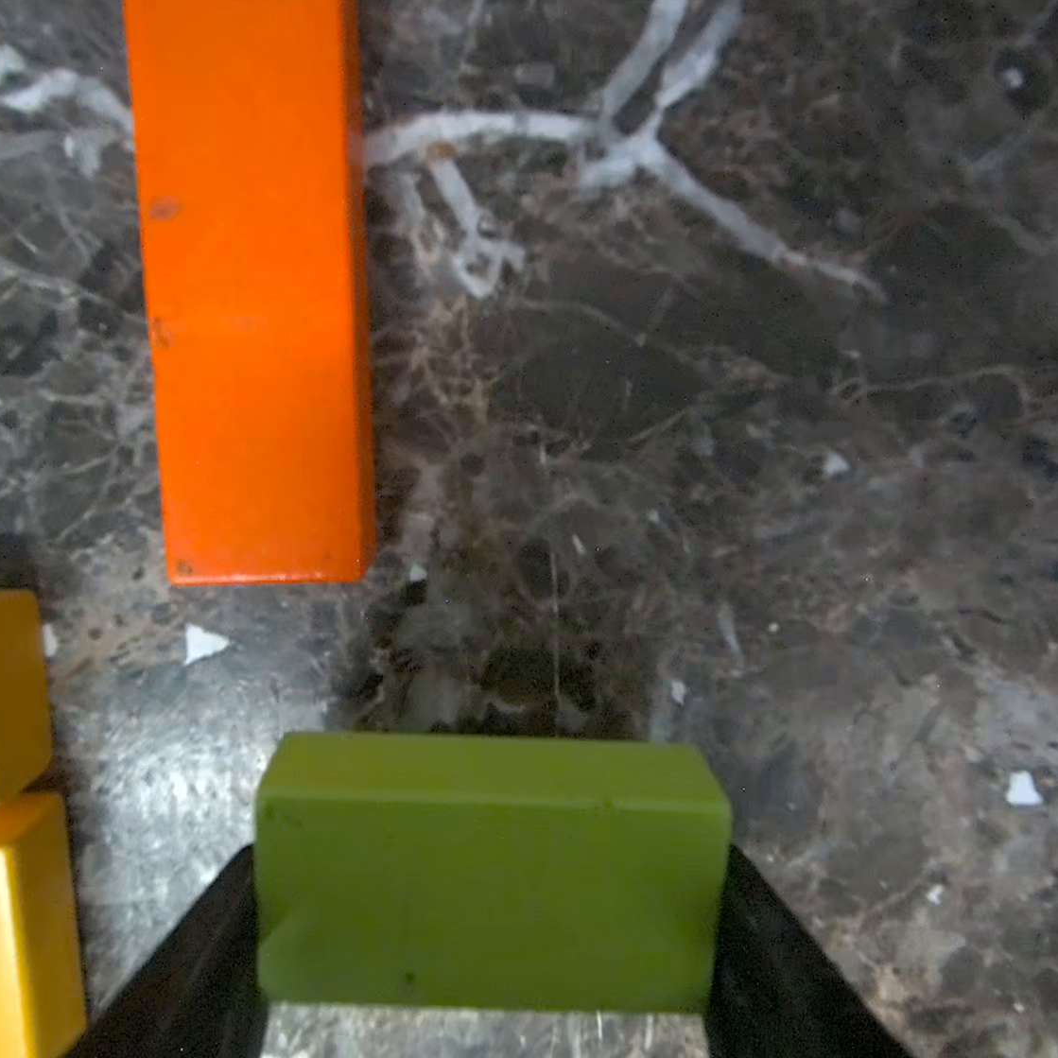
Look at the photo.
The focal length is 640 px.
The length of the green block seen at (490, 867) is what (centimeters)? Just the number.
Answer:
6.0
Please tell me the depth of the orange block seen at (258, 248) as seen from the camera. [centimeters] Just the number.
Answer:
8.9
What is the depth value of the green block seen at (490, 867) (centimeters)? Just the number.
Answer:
8.2
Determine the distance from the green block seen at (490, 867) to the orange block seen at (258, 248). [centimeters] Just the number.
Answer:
8.3
